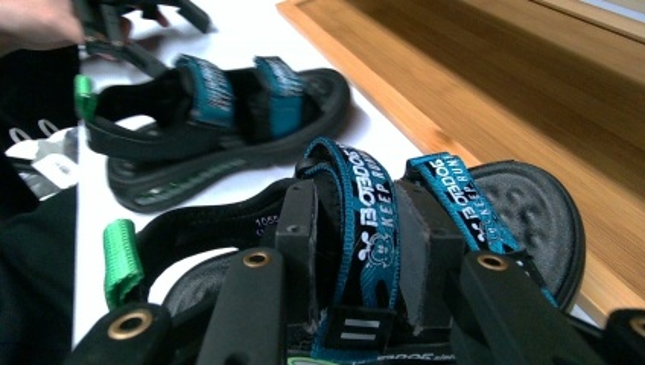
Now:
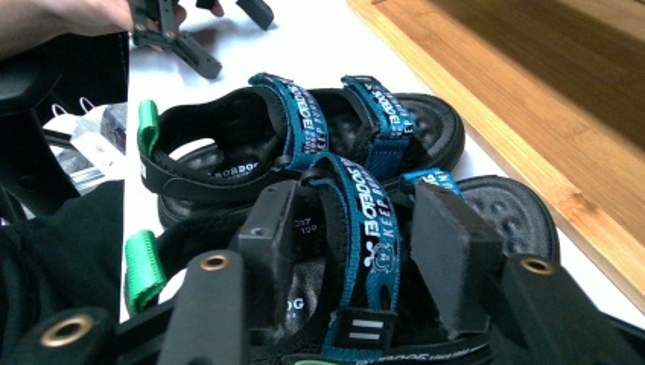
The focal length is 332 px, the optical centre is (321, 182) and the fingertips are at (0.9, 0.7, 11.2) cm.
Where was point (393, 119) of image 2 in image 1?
[283, 80]
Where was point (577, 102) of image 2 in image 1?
[449, 68]
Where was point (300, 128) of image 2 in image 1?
[203, 87]
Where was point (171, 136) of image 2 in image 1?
[111, 108]
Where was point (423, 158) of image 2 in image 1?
[319, 114]
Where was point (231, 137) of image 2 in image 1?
[168, 114]
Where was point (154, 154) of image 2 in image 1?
[95, 119]
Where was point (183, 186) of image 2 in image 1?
[121, 143]
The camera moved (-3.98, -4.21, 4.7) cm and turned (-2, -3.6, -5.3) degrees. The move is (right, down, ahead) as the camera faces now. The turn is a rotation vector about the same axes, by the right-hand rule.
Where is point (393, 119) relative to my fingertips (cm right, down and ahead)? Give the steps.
Match in image 1: (283, 80)
Lens distortion: small
Without the rotation = (283, 80) rotated by (2, 3.6, 5.3) degrees = (314, 66)
Disparity in x = 314 - 393 = -79 px
Pixels from centre = 314 - 321 = -7 px
Depth = (focal length * move right - pixels from centre * move ahead) / disparity = (332 * (-3.98) - (-7) * 4.7) / (-79) = (-1321.36 - (-32.9)) / (-79) = -1288.46 / (-79) = 16.3 cm
Right of the camera = (x - centre x) * depth / focal length = (393 - 321) * 16.3 / 332 = 3.5 cm
Down from the camera = (y - centre y) * depth / focal length = (119 - 182) * 16.3 / 332 = -3.1 cm
Offset = (right, down, depth) - fingertips = (3.5, -3.1, 16.3) - (0.9, 0.7, 11.2) = (2.6, -3.8, 5.1) cm
Between the fingers? no
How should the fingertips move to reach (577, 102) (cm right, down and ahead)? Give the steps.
Match in image 1: (449, 68)
Lens distortion: small
Without the rotation = (449, 68) rotated by (2, 3.6, 5.3) degrees = (486, 65)
Disparity in x = 486 - 577 = -91 px
Pixels from centre = 486 - 321 = 165 px
Depth = (focal length * move right - pixels from centre * move ahead) / disparity = (332 * (-3.98) - 165 * 4.7) / (-91) = (-1321.36 - 775.5) / (-91) = -2096.86 / (-91) = 23.0 cm
Right of the camera ≈ 17.9 cm
Down from the camera ≈ -5.6 cm
Offset = (right, down, depth) - fingertips = (17.9, -5.6, 23.0) - (0.9, 0.7, 11.2) = (17.0, -6.3, 11.8) cm
Between the fingers? no
